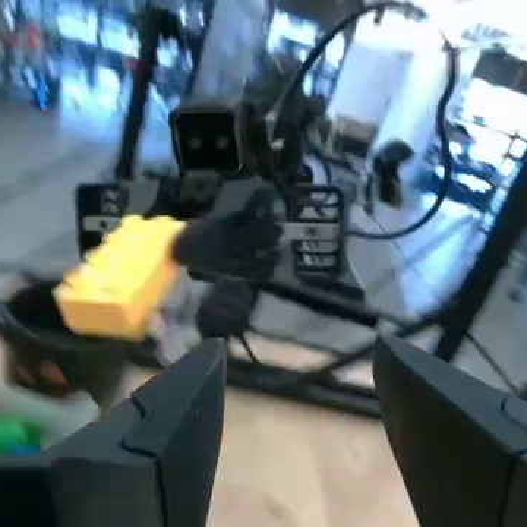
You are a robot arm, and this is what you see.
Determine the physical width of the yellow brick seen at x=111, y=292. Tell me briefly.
Probably around 4.1 cm.

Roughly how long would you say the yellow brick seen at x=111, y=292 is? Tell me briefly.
It comes to about 6.4 cm.

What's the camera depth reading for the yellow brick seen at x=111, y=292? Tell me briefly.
Somewhere near 20.0 cm.

